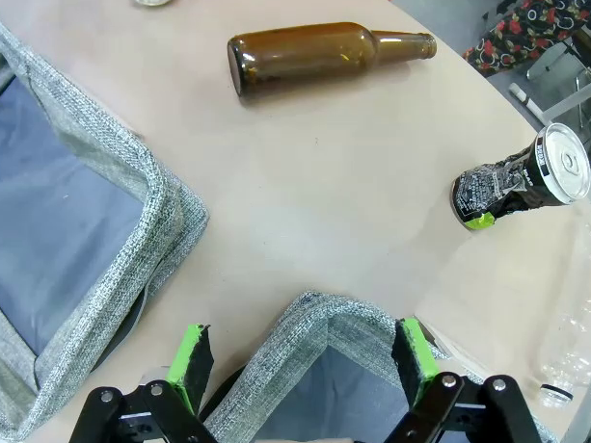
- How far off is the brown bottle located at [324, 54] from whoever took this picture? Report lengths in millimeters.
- 256 millimeters
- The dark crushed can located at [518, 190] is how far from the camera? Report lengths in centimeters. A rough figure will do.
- 22 centimeters
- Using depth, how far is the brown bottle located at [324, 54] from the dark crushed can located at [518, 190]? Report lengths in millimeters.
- 182 millimeters
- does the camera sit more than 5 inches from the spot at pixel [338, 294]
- yes
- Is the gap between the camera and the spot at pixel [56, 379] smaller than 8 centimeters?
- no
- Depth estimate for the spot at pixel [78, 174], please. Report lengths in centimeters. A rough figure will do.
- 25 centimeters
